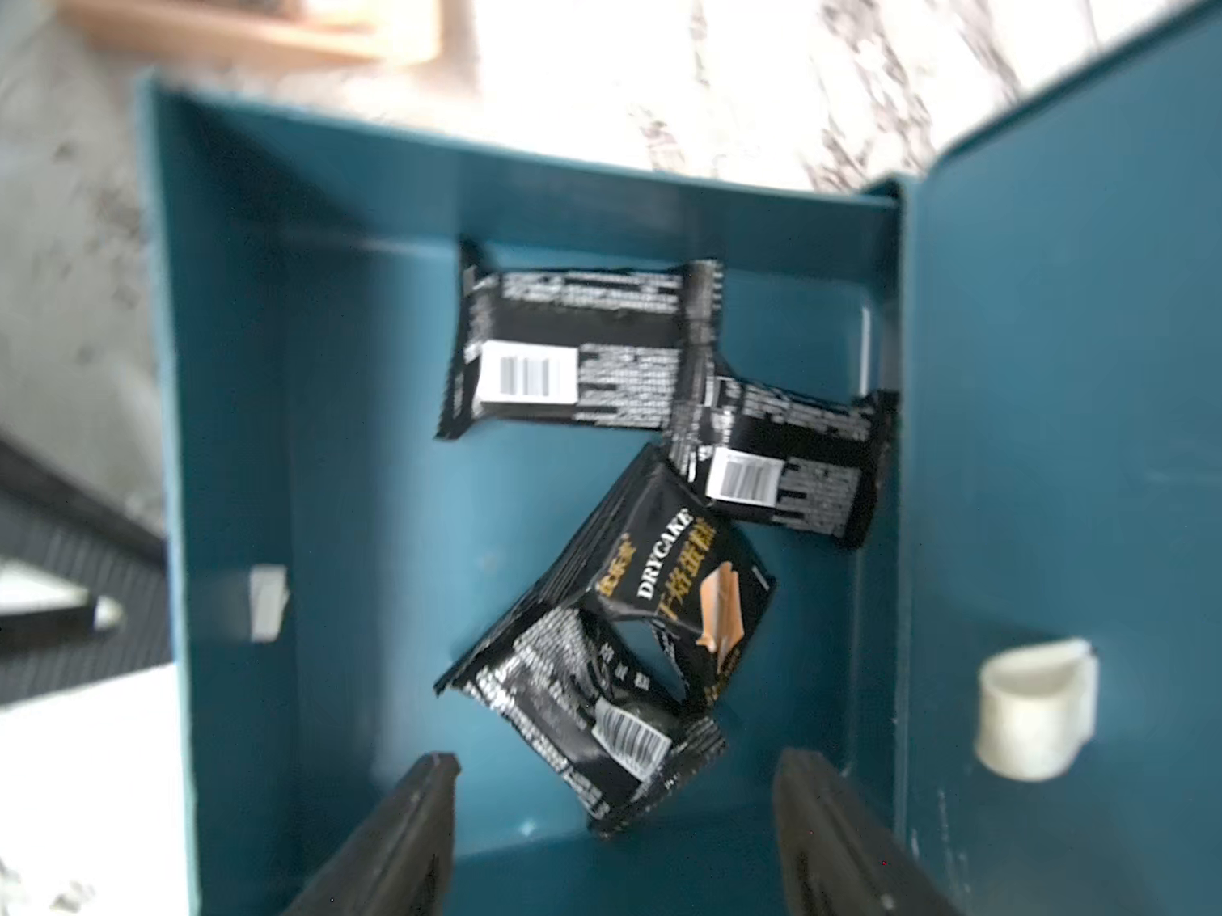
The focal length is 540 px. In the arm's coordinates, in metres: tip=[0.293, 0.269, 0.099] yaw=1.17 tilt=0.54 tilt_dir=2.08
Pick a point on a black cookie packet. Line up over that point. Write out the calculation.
Black cookie packet: at (570, 341)
Going straight down, the gripper lands at: (529, 659)
Error right in the picture ≈ 0.013 m
Error up in the picture ≈ 0.086 m
Picture right, in the arm's axes = (cos(yaw), sin(yaw)) = (cos(1.17), sin(1.17)) = (0.390, 0.921)
Picture up, in the arm's axes = (-sin(yaw), cos(yaw)) = (-0.921, 0.390)
Move = error right × picture right + error up × picture up = 0.013 × (0.390, 0.921) + 0.086 × (-0.921, 0.390) = (-0.074, 0.046) m
Target = tip + move = (0.293, 0.269) + (-0.074, 0.046) = (0.219, 0.315) m
Length of the move = √((-0.074)² + 0.046²) = 0.087 m
Already lined up (within 0.02 m)? 0.087 ≥ 0.02, so no
